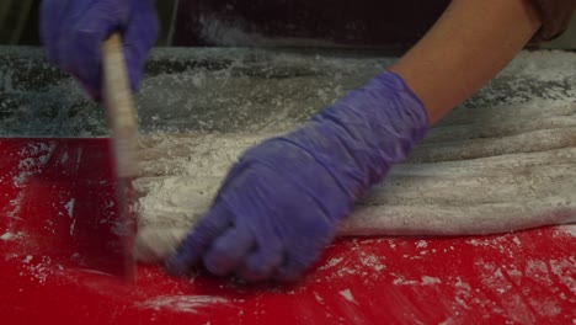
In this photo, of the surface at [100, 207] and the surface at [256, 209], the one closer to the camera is the surface at [256, 209].
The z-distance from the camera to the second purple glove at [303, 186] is 25 inches.
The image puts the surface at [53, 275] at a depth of 27 inches.
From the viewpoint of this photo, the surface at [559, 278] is 28 inches away.
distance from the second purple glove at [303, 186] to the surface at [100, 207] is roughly 7 inches
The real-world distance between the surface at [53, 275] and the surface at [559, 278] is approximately 14 inches.
